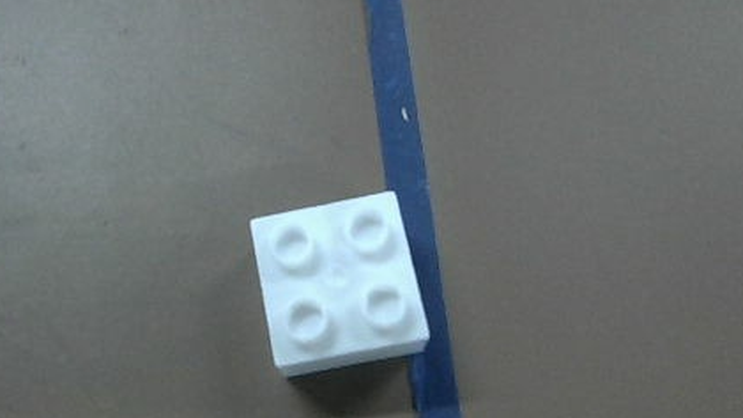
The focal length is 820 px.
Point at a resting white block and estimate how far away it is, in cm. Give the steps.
Pixel: (333, 263)
Opposite edges: (323, 206), (354, 362)
Size in pixels = sqrt((354 - 323)**2 + (362 - 206)**2) = 159 px
Real size ~ 3.3 cm
Distance = focal length * real size / size in pixels = 820 * 3.3 / 159 = 17.0 cm
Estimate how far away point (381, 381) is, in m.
0.18
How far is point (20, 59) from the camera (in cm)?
21.6
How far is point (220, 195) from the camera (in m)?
0.20
